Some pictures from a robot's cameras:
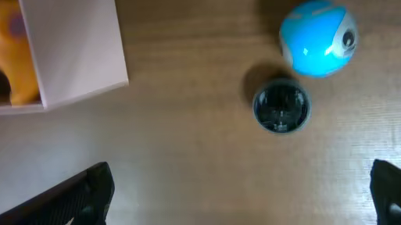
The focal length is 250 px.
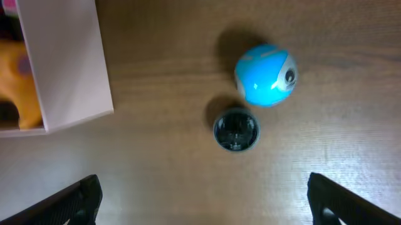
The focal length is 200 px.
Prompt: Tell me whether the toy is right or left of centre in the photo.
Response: left

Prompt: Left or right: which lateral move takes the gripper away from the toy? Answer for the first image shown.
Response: right

